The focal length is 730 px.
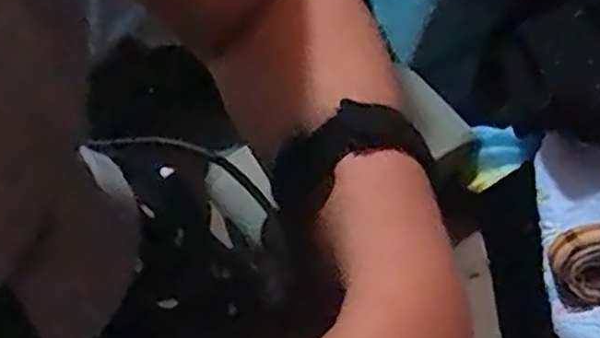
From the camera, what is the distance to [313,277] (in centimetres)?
31.7

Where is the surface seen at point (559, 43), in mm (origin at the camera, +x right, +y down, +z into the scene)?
(160, -77, 437)

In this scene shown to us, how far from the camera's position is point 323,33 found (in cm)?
31.8

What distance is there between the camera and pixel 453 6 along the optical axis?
0.483 m

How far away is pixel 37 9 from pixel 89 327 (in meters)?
0.132

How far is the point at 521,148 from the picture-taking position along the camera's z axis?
45.2 centimetres

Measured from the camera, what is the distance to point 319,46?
314 mm

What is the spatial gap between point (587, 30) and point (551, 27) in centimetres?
2.4

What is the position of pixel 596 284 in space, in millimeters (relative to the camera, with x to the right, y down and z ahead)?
(132, 50, 304)

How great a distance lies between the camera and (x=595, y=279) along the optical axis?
0.995ft

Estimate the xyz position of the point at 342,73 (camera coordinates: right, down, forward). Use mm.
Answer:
(19, -39, 306)

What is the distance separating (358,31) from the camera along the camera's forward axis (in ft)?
1.084

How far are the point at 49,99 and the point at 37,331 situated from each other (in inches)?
4.03

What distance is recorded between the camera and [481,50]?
0.476 m

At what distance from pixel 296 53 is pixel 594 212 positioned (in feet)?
0.596

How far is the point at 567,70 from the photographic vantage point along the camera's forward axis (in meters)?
0.438
